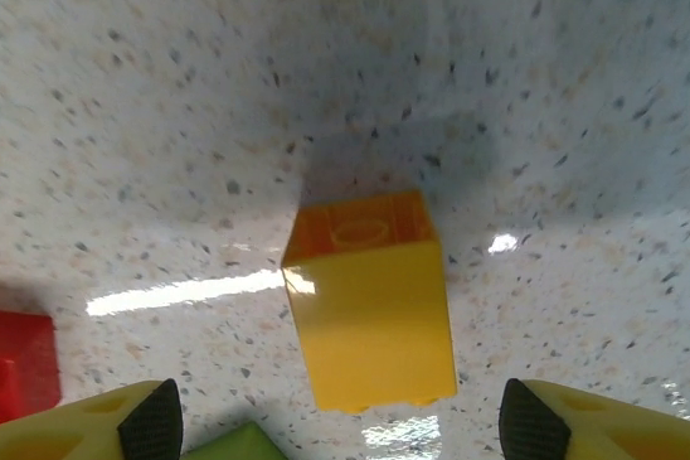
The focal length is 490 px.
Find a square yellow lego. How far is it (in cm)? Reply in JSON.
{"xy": [363, 261], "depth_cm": 9.7}
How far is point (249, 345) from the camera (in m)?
0.143
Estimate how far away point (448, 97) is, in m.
0.115
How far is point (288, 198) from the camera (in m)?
0.126
